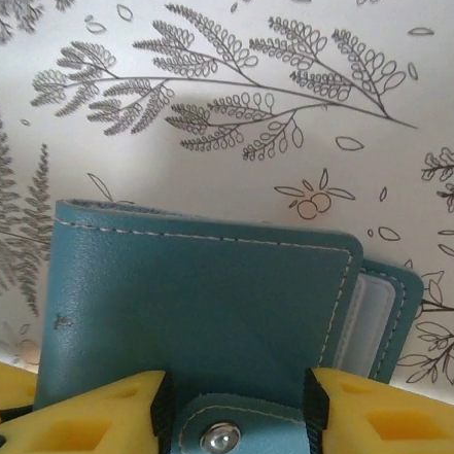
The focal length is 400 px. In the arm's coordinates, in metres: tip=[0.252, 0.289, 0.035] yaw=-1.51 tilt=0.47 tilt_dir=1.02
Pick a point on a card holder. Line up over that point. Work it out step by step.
Card holder: at (200, 307)
Where the gripper would land: (239, 387)
Offset right in the image ≈ -0.007 m
Offset up in the image ≈ 0.020 m
Image right, in the arm's axes = (cos(yaw), sin(yaw)) = (cos(-1.51), sin(-1.51)) = (0.061, -0.998)
Image up, in the arm's axes = (-sin(yaw), cos(yaw)) = (0.998, 0.061)
Move = offset right × image right + offset up × image up = -0.007 × (0.061, -0.998) + 0.020 × (0.998, 0.061) = (0.020, 0.008) m
New position = tip + move = (0.252, 0.289) + (0.020, 0.008) = (0.272, 0.297) m
Length of the move = √(0.020² + 0.008²) = 0.022 m
Lined up to begin with (within 0.02 m)? 0.022 ≥ 0.02, so no
